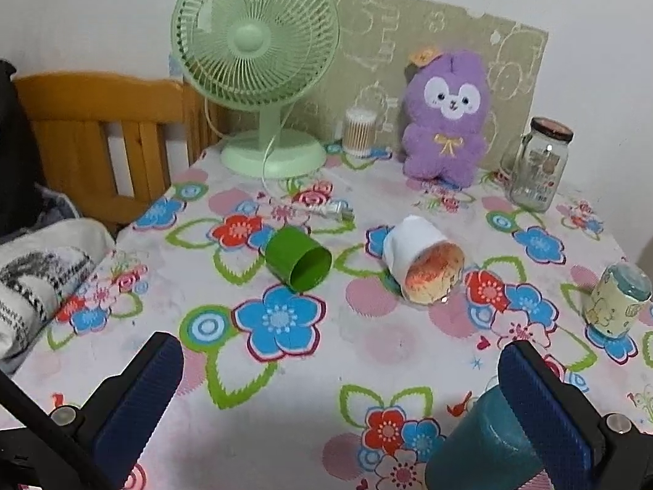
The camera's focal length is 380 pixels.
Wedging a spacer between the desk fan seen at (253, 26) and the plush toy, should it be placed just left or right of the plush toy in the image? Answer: Left
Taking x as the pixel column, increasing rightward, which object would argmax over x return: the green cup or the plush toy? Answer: The plush toy
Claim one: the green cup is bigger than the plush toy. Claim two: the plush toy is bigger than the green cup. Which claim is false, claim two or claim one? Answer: Claim one
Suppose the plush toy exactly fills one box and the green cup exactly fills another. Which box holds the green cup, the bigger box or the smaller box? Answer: The smaller box
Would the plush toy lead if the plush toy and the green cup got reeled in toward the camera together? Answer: No
